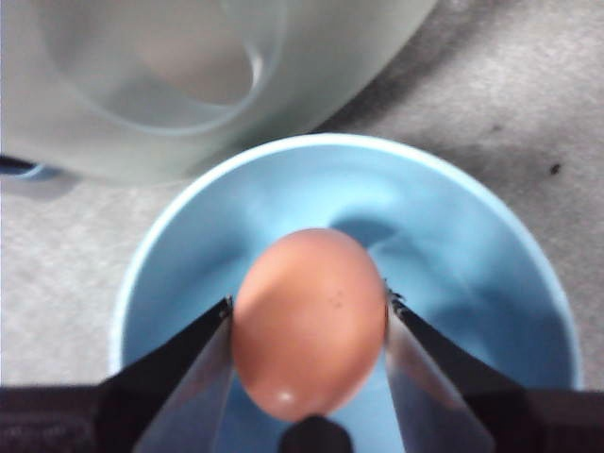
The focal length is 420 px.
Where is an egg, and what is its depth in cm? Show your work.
Pixel: (309, 311)
Edge pixels: (232, 324), (385, 324)
Size in pixels = 385 - 232 = 153 px
Actual size: about 4.1 cm
Depth = focal length * actual size / size in pixels = 420 * 4.1 / 153 = 11.3 cm
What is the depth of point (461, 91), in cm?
15.8
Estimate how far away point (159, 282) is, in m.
0.14
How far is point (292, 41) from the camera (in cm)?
9.9
